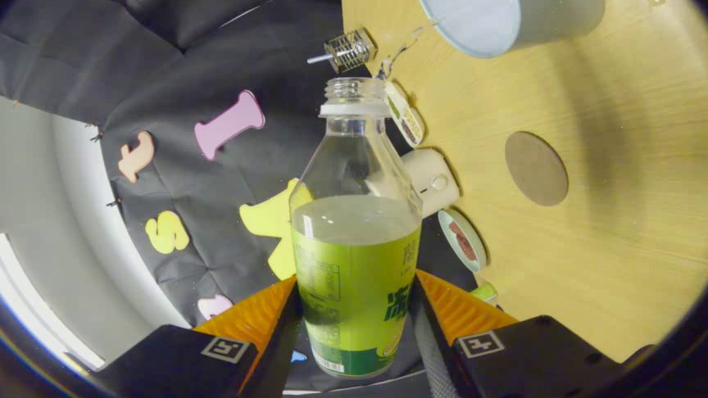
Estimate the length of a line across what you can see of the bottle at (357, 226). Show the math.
Physical size ≈ 5.4 cm
Endpoints: (293, 231), (420, 223)
Apparent size = √((420 − 293)² + (231 − 223)²) = 127 px
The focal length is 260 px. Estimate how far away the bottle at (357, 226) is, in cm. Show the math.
Depth = focal length × physical size / apparent size = 260 × 5.4 / 127 = 11.1 cm
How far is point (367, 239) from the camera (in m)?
0.097
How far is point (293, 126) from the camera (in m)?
0.819
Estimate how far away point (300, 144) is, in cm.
82.1
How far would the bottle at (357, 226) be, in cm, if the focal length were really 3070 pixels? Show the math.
Depth = focal length × physical size / apparent size = 3070 × 5.4 / 127 = 130.5 cm
